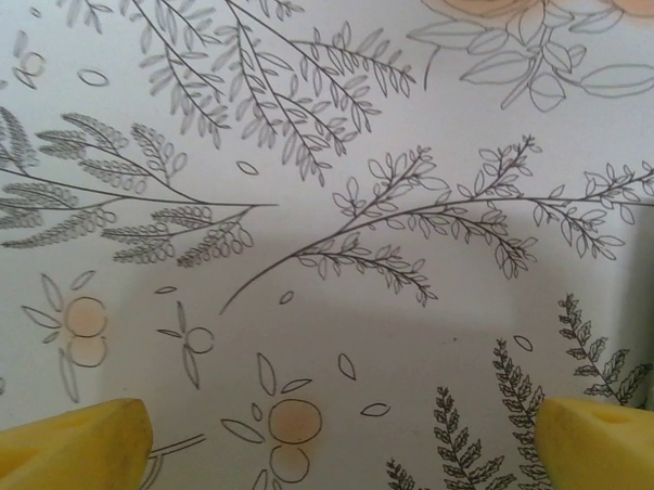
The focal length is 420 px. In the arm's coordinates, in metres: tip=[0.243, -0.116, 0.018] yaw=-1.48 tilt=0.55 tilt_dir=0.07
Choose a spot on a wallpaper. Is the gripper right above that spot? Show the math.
Wallpaper: pixel (341, 232)
Spot straight below the gripper: (358, 406)
Gap right in the image: about -0.003 m
Gap up in the image: about 0.042 m
Image right, in the arm's axes = (cos(yaw), sin(yaw)) = (cos(-1.48), sin(-1.48)) = (0.091, -0.996)
Image up, in the arm's axes = (-sin(yaw), cos(yaw)) = (0.996, 0.091)
Move = gap right * image right + gap up * image up = -0.003 * (0.091, -0.996) + 0.042 * (0.996, 0.091) = (0.042, 0.007) m
Goal = tip + move = (0.243, -0.116) + (0.042, 0.007) = (0.285, -0.109) m
Length of the move = sqrt(0.042^2 + 0.007^2) = 0.043 m
Lined up (within 0.02 m)? 0.043 >= 0.02, so no
